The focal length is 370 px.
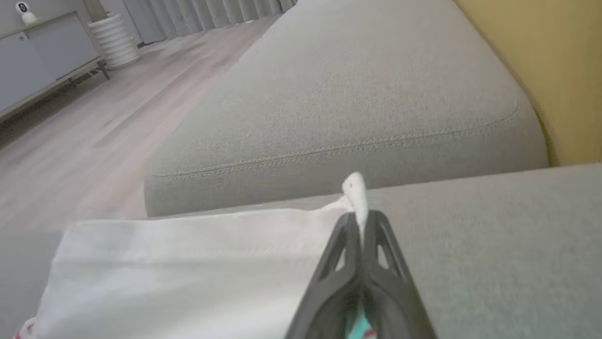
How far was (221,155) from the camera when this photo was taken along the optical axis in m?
0.508

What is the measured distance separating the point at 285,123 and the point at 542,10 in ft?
1.146

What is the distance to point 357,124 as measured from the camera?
18.03 inches

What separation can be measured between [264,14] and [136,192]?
2.773 meters

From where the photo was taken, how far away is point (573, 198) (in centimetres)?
21.6

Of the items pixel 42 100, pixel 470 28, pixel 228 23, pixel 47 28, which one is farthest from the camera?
pixel 228 23

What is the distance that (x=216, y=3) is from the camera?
3.649m

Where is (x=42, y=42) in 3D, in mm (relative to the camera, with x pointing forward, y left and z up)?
(2563, 1606, 790)

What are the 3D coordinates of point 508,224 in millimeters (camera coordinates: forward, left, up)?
(212, -130, -34)

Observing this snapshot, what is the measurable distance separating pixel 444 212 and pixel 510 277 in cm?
7.3

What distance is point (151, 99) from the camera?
2197mm

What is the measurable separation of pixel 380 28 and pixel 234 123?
1.217 feet

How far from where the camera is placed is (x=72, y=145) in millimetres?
1903

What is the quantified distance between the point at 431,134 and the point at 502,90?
0.123 meters

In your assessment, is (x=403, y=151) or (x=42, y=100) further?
(x=42, y=100)

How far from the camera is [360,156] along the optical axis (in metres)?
0.442

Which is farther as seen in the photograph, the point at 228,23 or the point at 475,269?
the point at 228,23

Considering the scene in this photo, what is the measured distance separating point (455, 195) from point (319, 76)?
0.365 m

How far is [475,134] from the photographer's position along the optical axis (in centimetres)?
40.5

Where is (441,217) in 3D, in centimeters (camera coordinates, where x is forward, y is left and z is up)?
(23.8, -9.6, -3.3)

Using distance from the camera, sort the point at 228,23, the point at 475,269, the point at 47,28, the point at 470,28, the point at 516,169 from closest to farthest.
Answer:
the point at 475,269
the point at 516,169
the point at 470,28
the point at 47,28
the point at 228,23

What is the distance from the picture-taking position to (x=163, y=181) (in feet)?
1.742

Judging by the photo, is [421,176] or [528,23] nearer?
[421,176]
